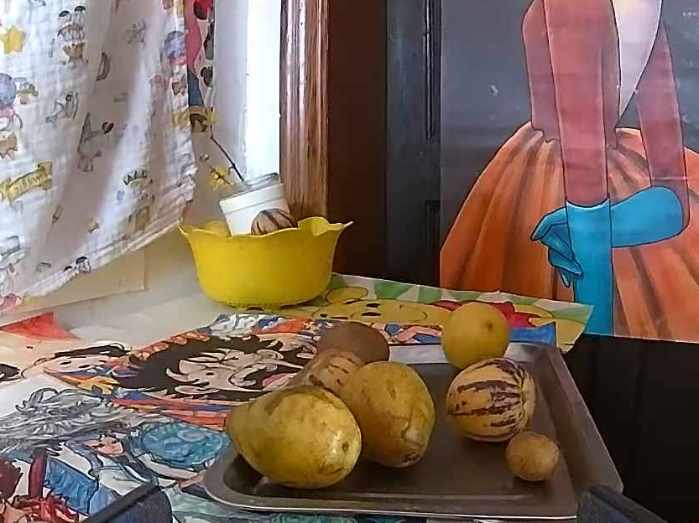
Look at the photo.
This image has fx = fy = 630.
> In the picture, would the yellow bowl located at (284, 266) be moved right or left to get to the striped fruit located at (490, 399)?
right
> To head to the yellow bowl located at (284, 266), should the small tan fruit located at (532, 456) move down or up in the image?
up
> Which way across the photo must the yellow bowl located at (284, 266) be dragged so that it reaches the tray located at (461, 478)? Answer right or left.
right
> Moving the yellow bowl located at (284, 266) horizontally to reach the small tan fruit located at (532, 456): right or left?
right
> In the robot's view, is the striped fruit located at (490, 399) narrower than 3 centimeters?
nope
> In the wrist camera image, which vertical direction is the striped fruit located at (490, 399) from the tray located at (461, 478)? Reply with down or up.
up
> The yellow bowl located at (284, 266) is where the small tan fruit located at (532, 456) needs to go. Does it have to move closer to the camera or farther from the camera?
farther
> Looking at the yellow bowl located at (284, 266), would the tray located at (461, 478) have to come closer to the camera or go farther from it to end up there?
farther
